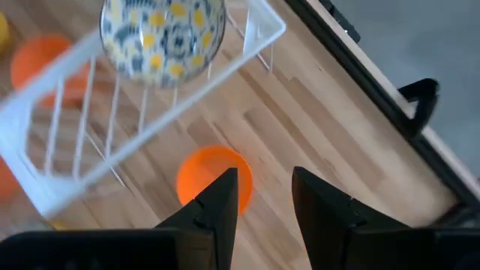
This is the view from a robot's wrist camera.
Checking the patterned bowl @ [162, 34] against the orange bowl @ [204, 166], the one nearer my gripper is the patterned bowl.
The white rack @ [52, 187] lies to the gripper's left.
To be level with the white rack, the gripper must still advance 14.7 cm.
